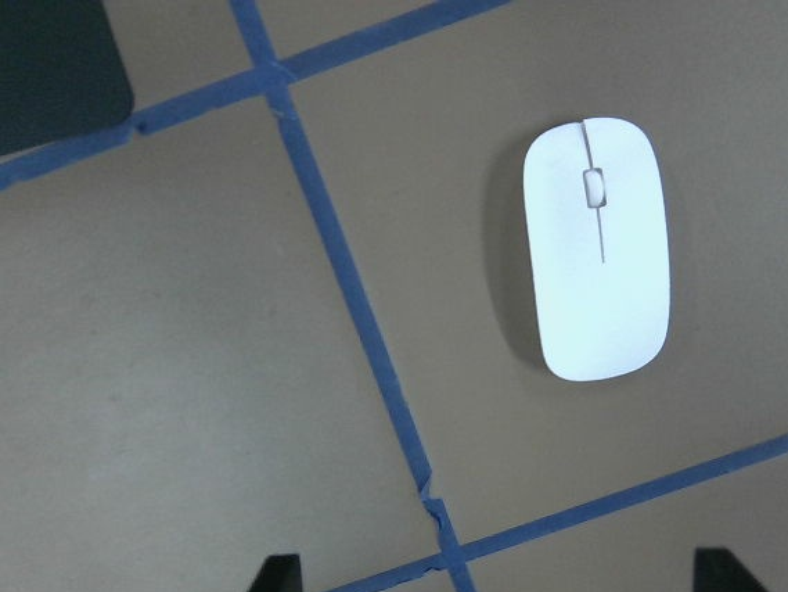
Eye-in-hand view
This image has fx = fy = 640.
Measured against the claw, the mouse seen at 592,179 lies right.
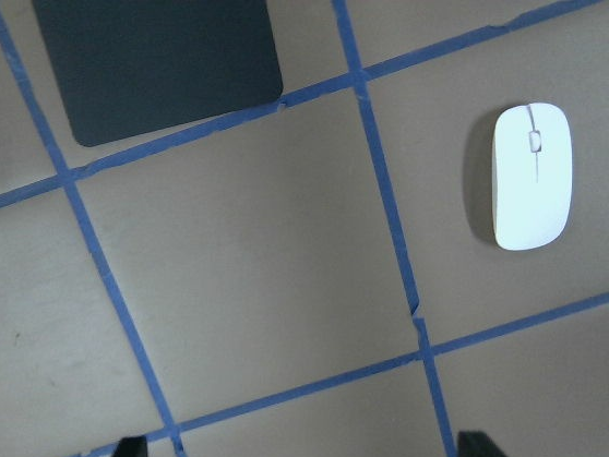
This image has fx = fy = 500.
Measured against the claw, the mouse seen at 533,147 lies right.
